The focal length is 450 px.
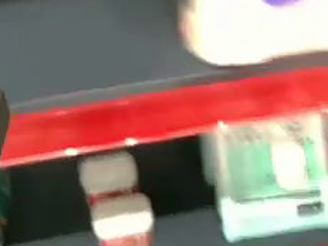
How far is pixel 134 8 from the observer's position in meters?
0.410

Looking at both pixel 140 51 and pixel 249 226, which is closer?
pixel 140 51

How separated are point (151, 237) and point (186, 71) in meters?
0.383

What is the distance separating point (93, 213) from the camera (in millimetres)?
642

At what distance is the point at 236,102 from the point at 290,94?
44 millimetres

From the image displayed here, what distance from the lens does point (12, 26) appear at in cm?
39.5

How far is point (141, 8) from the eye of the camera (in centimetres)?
41.0

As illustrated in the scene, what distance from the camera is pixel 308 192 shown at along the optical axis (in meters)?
0.698

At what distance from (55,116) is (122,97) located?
2.03 inches

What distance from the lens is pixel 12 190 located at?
744 millimetres

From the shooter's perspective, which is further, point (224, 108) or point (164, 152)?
point (164, 152)

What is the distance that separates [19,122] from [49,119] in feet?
0.070

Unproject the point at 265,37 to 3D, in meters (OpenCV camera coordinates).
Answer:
(0.073, -0.061, 0.329)

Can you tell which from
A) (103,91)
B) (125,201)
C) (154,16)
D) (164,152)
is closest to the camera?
(103,91)

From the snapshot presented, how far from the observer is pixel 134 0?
41.8 cm

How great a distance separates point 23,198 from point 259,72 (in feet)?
1.708

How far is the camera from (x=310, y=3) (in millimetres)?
312

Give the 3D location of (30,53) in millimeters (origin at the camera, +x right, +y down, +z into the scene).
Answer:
(-110, -58, 371)

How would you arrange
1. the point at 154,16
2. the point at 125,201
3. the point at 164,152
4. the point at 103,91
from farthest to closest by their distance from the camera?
the point at 164,152 > the point at 125,201 > the point at 154,16 > the point at 103,91

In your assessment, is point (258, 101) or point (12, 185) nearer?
point (258, 101)

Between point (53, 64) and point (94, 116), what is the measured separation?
6.0 cm

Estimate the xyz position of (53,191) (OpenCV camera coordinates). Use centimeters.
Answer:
(-18.4, 11.4, 74.7)

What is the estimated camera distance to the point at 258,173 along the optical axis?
69.1cm
